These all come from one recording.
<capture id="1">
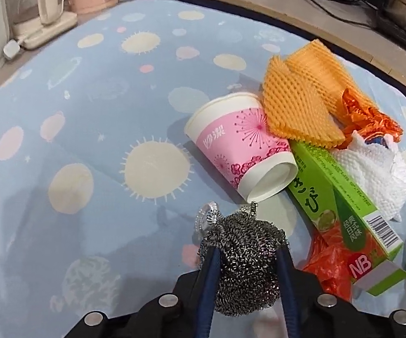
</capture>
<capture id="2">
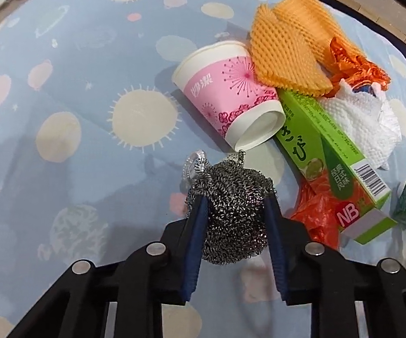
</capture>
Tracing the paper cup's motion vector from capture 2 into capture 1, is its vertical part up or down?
Down.

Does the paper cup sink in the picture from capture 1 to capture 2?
No.

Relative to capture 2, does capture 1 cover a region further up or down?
Up.

